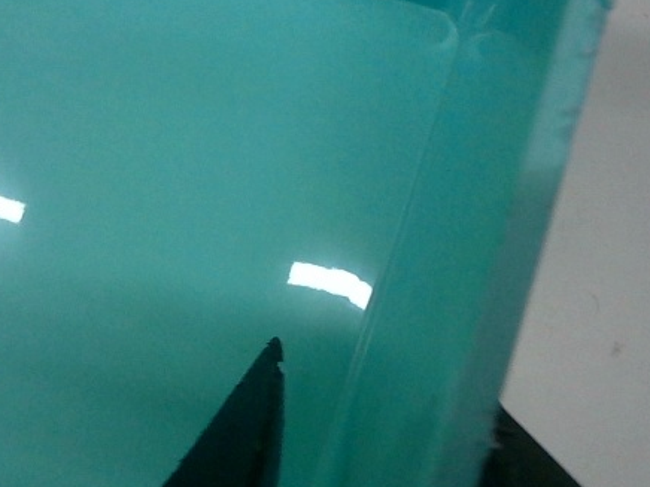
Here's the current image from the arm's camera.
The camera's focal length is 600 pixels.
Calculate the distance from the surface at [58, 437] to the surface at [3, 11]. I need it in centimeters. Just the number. 12
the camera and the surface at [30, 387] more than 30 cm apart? no
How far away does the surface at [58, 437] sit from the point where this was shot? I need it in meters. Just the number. 0.14
